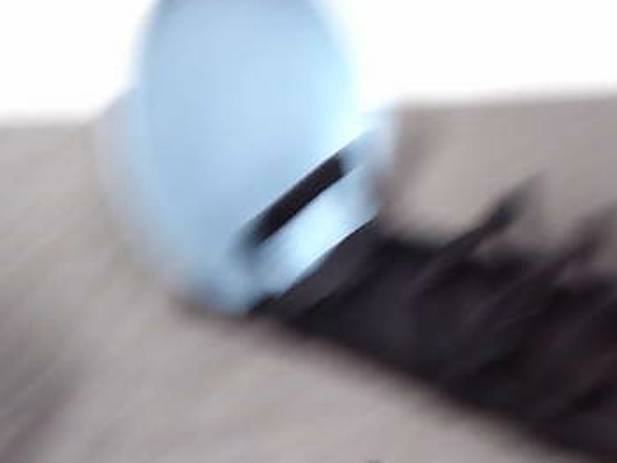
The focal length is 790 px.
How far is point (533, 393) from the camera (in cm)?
39.8
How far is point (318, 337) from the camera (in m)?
0.474
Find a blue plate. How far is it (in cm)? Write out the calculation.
Pixel: (242, 102)
Opposite edges: (146, 28), (332, 244)
Apparent size = sqrt((332 - 146)^2 + (244 - 28)^2) = 285 px
Actual size: about 17.7 cm
Distance from the camera = focal length * actual size / apparent size = 790 * 17.7 / 285 = 49.1 cm
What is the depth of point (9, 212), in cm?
65.7
